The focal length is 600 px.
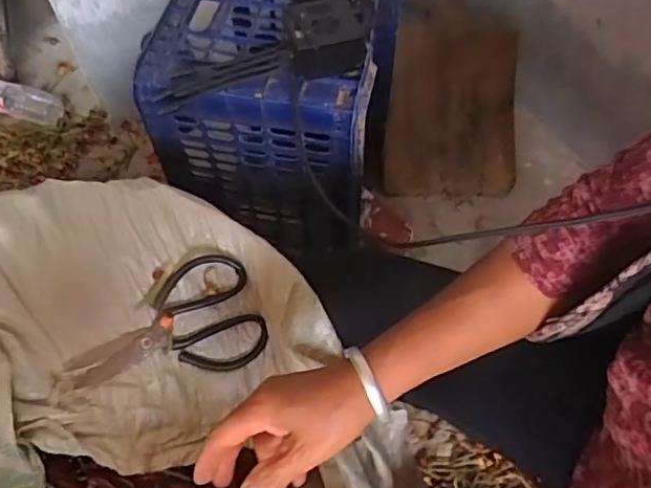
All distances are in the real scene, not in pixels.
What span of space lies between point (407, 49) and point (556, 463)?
2.403 ft

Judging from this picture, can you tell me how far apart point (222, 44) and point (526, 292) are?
486mm

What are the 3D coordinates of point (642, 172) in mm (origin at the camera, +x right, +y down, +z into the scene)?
(191, -44, 373)

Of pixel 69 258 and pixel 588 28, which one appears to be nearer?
pixel 69 258

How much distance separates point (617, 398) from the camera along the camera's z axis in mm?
391

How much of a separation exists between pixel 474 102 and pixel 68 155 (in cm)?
80.6

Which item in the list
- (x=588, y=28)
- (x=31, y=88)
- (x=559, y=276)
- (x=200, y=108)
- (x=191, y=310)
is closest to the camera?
(x=559, y=276)

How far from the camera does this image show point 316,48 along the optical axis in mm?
644

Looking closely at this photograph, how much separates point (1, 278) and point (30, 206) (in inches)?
3.21

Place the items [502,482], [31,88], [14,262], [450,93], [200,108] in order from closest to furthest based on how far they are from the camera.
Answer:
[14,262]
[200,108]
[502,482]
[450,93]
[31,88]

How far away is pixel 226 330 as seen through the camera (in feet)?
2.055

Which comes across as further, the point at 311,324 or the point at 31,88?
the point at 31,88

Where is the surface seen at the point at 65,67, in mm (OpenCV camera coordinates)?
(-595, -404, 1336)

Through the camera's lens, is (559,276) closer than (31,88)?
Yes

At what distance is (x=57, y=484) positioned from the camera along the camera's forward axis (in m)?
0.566

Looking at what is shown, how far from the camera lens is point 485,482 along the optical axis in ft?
2.886

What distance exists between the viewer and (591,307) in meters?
0.381

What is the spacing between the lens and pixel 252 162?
775 mm

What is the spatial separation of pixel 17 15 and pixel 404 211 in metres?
1.021

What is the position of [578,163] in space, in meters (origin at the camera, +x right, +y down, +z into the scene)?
(0.466, -0.149, 1.132)

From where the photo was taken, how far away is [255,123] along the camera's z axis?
0.707 meters

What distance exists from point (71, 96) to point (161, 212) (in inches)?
31.99

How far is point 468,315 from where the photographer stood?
1.409 feet
